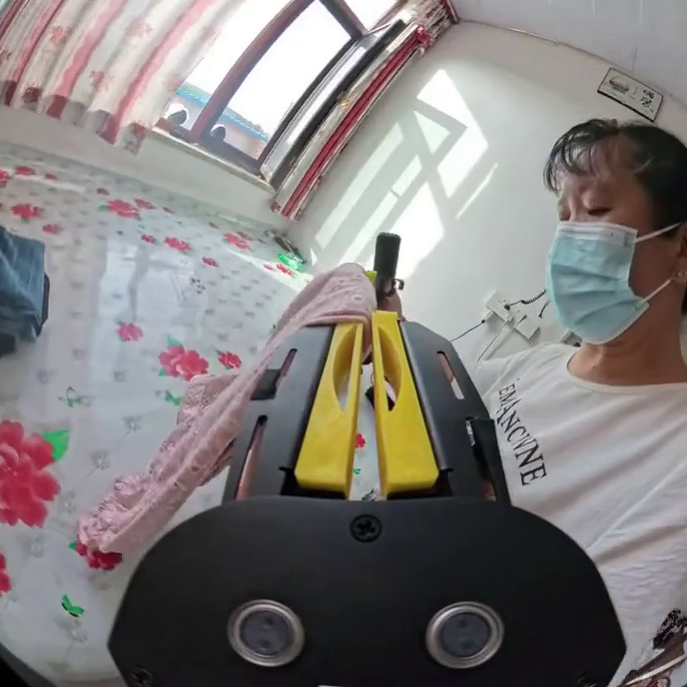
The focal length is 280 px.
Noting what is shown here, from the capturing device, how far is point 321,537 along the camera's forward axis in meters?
0.049

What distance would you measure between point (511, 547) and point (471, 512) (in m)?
0.012

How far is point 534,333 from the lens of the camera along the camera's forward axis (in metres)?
1.603

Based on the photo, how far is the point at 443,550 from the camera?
4.5 cm

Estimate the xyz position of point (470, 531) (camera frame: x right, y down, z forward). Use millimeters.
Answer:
(25, 39, 47)

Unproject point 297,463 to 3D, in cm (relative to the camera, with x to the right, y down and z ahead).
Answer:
(-1.2, 3.1, 7.0)

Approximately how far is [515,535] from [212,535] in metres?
0.062

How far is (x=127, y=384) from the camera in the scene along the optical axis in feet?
2.303

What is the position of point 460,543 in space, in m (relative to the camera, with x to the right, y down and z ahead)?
(0.022, 0.041, 0.045)

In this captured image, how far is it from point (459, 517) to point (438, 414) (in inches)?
1.26

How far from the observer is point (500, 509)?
0.162ft

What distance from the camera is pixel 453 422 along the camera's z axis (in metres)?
0.074

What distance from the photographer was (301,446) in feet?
0.238

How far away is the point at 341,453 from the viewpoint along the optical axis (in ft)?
0.231

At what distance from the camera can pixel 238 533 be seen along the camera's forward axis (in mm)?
50
